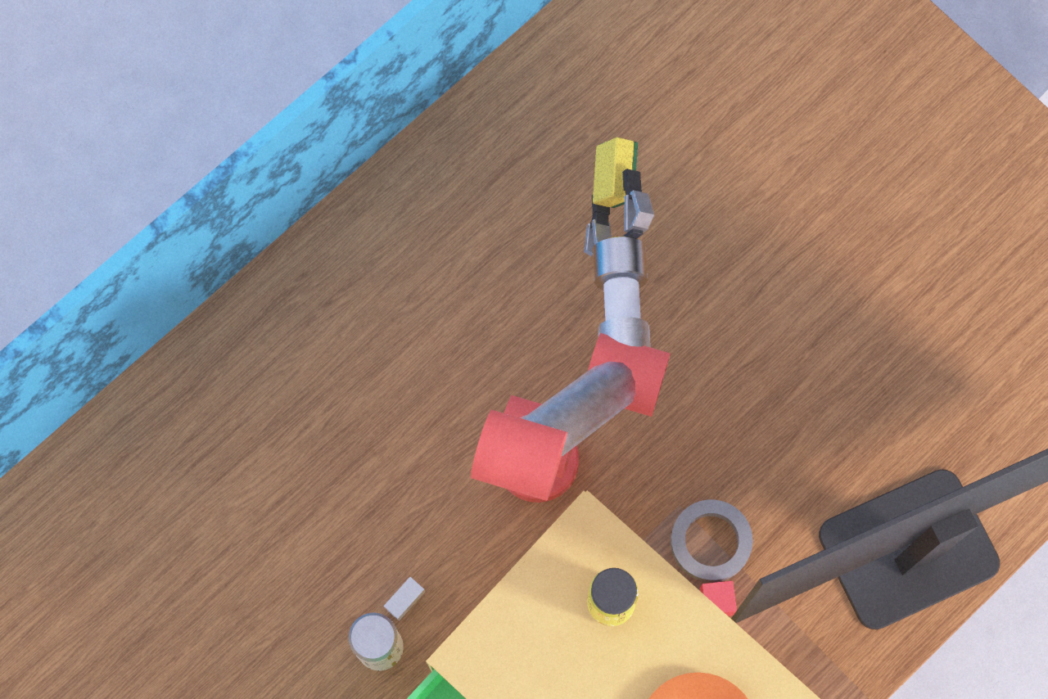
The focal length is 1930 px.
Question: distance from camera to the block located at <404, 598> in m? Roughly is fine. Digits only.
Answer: 2.7

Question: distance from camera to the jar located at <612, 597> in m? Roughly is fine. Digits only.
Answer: 2.4

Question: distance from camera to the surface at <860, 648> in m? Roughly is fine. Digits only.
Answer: 2.7

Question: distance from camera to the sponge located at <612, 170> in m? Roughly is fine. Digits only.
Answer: 2.7

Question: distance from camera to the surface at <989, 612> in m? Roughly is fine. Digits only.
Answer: 3.4

